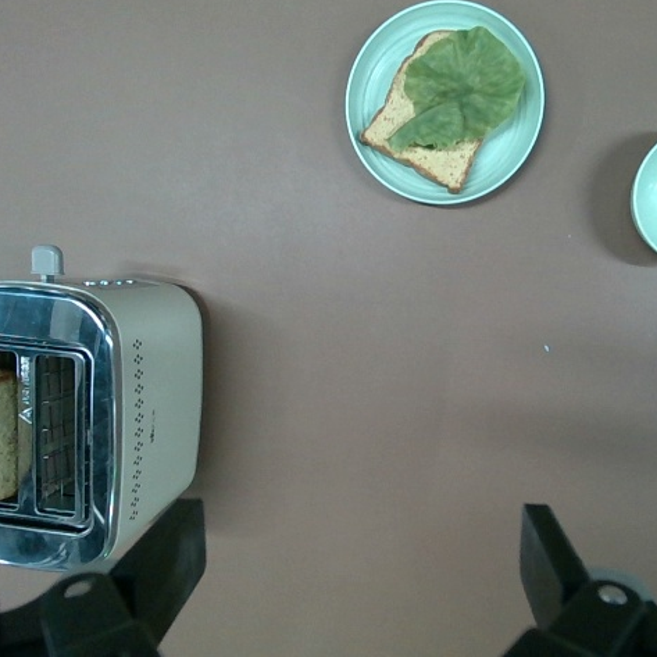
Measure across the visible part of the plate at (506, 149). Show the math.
Physical span ≈ 19.8 cm
Opposite edges: (346, 102), (543, 102)
Apparent span = 543 − 346 = 197 px
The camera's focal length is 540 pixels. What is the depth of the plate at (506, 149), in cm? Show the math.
Depth = focal length × physical span / apparent span = 540 × 19.8 / 197 = 54.3 cm
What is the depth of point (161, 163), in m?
0.588
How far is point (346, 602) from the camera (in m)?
0.629
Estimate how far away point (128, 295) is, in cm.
48.4
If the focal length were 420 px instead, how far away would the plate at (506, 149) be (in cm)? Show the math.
Depth = focal length × physical span / apparent span = 420 × 19.8 / 197 = 42.2 cm
